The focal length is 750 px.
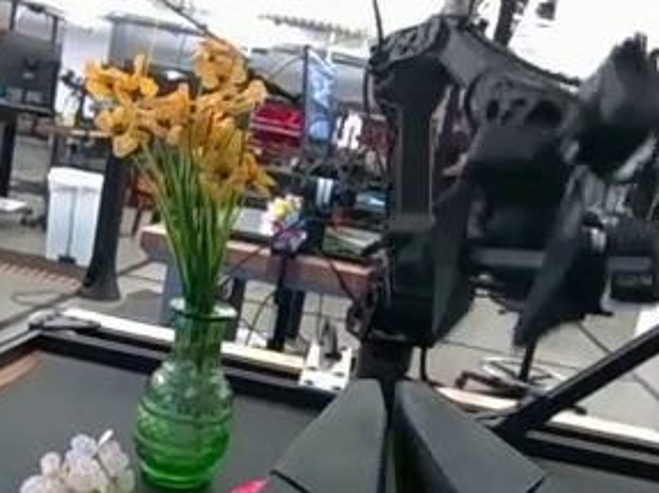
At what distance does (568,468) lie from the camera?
719mm

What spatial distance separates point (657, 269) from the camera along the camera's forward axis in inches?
17.42

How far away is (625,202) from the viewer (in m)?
0.457

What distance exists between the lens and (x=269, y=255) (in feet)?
6.024

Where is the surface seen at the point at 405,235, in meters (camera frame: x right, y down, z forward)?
(0.070, -0.010, 0.694)

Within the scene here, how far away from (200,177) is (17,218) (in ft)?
17.875

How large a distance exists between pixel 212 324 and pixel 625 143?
0.990 feet

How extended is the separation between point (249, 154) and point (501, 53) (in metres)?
0.264

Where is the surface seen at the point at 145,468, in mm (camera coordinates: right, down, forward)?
(-134, 163, 535)

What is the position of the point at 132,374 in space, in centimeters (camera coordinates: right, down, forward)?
(-19.9, 13.0, 74.6)

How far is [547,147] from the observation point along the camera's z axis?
475 mm

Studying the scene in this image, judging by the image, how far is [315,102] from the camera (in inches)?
124.62

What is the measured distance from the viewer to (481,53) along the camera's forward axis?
650 millimetres

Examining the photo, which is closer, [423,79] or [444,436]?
[444,436]

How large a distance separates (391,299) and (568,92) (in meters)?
0.286

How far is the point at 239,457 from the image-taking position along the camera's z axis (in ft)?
1.985

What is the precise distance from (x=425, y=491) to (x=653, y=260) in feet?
1.329

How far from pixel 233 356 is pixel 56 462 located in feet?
1.326

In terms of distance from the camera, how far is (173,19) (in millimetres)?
4901
